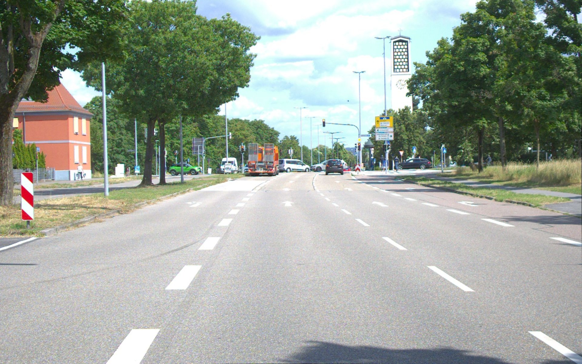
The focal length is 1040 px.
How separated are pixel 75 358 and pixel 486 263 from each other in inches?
360

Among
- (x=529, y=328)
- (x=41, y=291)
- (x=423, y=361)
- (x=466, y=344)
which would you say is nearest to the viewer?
(x=423, y=361)

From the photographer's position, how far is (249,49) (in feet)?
211

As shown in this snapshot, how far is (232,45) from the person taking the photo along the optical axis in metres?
65.5

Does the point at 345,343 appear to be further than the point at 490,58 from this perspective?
No

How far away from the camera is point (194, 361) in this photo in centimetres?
789

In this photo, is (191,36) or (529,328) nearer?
(529,328)

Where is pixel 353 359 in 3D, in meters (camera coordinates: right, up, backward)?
(0.50, -1.40, -8.08)

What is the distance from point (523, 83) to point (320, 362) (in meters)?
46.0

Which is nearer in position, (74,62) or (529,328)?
(529,328)

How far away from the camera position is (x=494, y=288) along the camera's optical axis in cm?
1265

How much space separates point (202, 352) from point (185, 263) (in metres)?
7.36

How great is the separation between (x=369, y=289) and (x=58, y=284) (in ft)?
12.5

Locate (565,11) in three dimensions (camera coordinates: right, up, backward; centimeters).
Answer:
(1358, 816, -5103)

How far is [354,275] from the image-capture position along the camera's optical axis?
13854mm

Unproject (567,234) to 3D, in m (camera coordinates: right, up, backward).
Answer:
(5.90, -1.18, -22.03)

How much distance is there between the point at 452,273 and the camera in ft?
46.8

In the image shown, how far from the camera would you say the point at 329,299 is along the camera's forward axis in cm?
1140

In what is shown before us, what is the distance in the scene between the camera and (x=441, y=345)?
28.5ft

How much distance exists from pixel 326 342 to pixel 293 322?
1093 millimetres

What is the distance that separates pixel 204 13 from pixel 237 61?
4105 mm

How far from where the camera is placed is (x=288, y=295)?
11.8m

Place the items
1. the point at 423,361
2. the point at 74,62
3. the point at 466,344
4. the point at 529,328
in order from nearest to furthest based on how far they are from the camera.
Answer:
1. the point at 423,361
2. the point at 466,344
3. the point at 529,328
4. the point at 74,62
